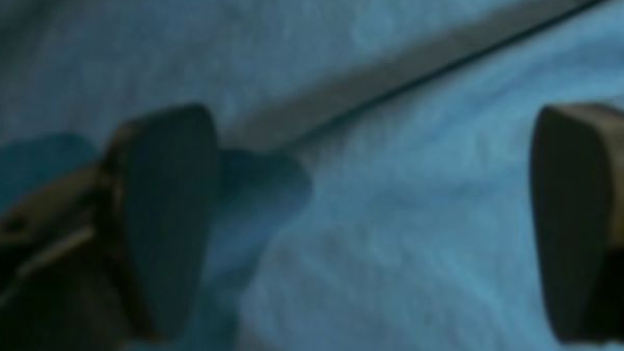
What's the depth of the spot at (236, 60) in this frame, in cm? About 18.9 cm from the camera.
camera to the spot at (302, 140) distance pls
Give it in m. It's roughly 0.199 m from the lens.
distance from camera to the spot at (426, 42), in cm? Maybe 23.5 cm.
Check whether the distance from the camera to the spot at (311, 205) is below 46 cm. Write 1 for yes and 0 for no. 1
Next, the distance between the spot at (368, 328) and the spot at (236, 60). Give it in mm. Straight line: 110 mm.
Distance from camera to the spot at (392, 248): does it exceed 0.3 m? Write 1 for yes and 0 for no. 0
